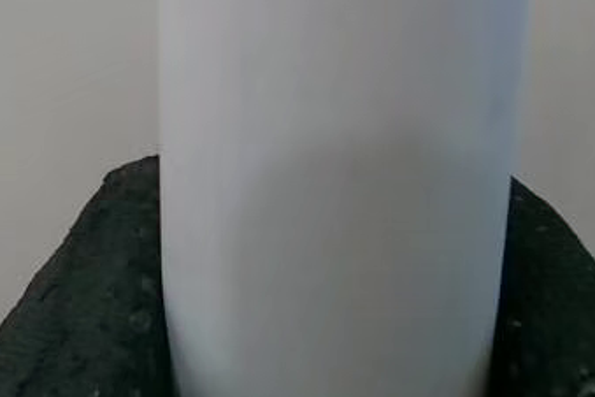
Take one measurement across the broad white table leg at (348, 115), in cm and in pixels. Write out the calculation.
Actual size ≈ 3.1 cm
Opposite edges: (160, 115), (515, 115)
Size in the image = 515 − 160 = 355 px
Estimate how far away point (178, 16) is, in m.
0.062
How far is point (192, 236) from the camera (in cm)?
6.2
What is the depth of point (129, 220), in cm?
7.3
